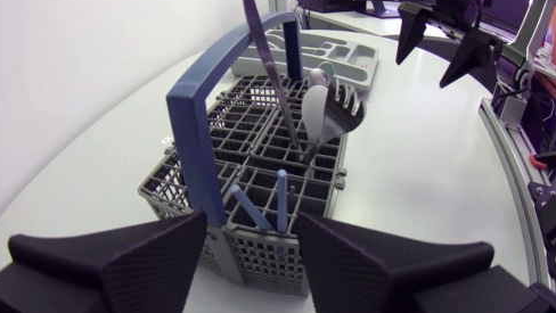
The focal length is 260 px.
1. Tell me if the surface at (187, 32) is beyond 100 cm from the camera.
A) Yes B) No
B)
2. Tell me if the surface at (438, 19) is beyond 10 cm from the camera.
A) No B) Yes
B)
3. Tell me if the surface at (374, 196) is beyond 20 cm from the camera.
A) Yes B) No
A)
4. Tell me if the surface at (132, 288) is beyond 9.7 cm from the camera.
A) No B) Yes
A)
